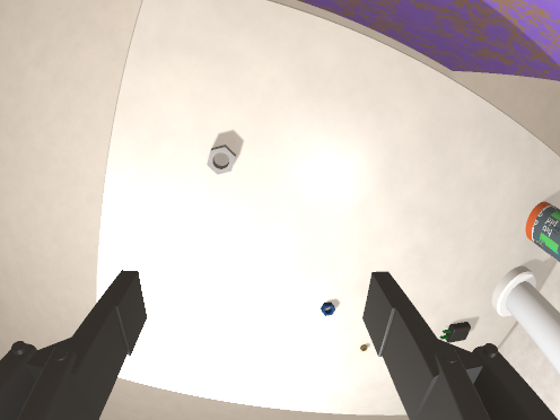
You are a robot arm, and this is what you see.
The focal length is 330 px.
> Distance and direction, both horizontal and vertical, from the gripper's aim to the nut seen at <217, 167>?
Left by 3.8 cm / up by 0.4 cm
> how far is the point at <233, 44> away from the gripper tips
26.1 cm
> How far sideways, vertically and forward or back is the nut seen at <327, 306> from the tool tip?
Right by 9.3 cm / down by 17.7 cm / forward by 23.6 cm
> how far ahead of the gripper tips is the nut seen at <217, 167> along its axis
22.0 cm
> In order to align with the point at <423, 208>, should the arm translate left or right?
Right
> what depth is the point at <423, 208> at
36.4 cm
